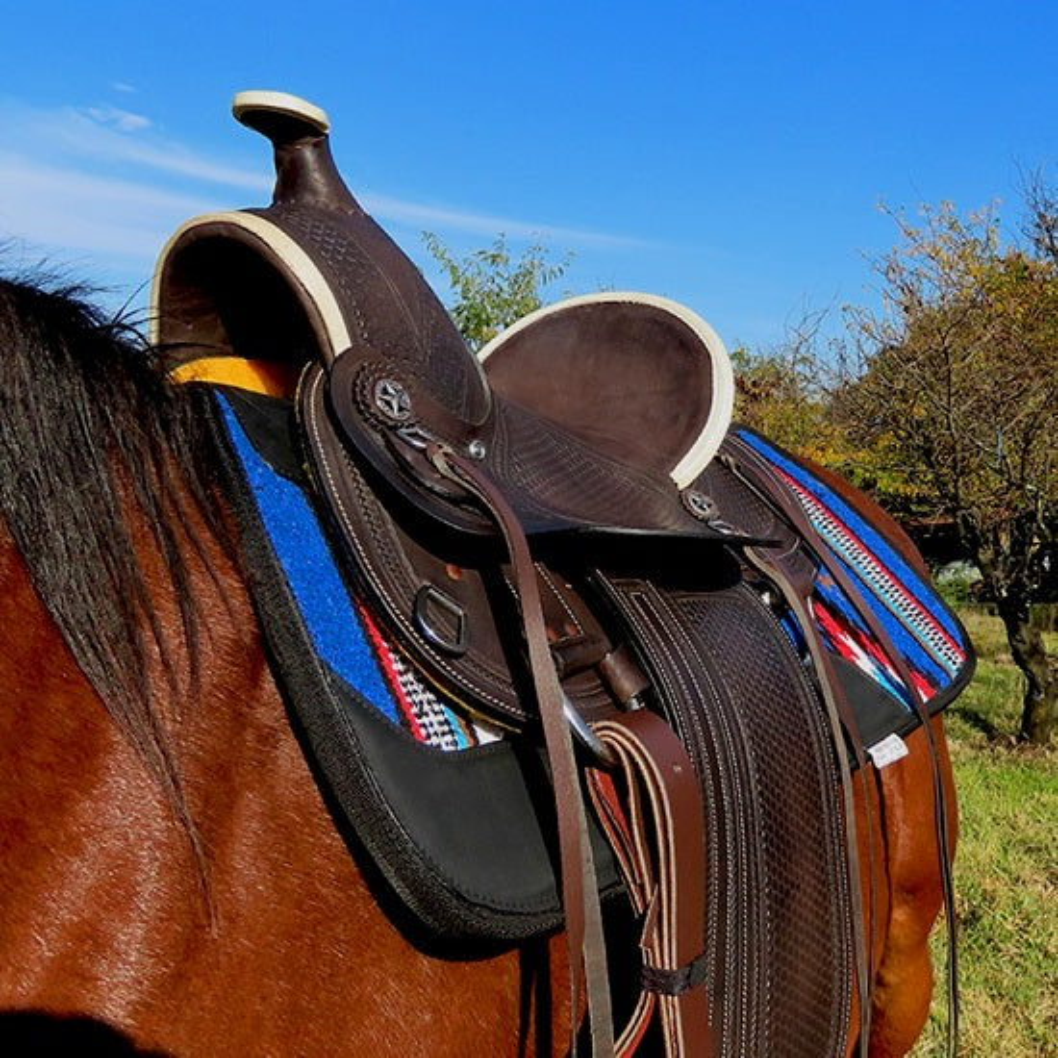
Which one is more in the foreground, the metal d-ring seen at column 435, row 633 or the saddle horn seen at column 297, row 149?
Looks like the metal d-ring.
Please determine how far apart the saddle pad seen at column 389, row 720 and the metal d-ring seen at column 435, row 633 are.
Roughly 7.3 centimetres in a straight line.
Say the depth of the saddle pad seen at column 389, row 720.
Approximately 123.6 centimetres.
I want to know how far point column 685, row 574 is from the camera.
It's 154.5 centimetres away.
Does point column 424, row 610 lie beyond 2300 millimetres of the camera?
nope
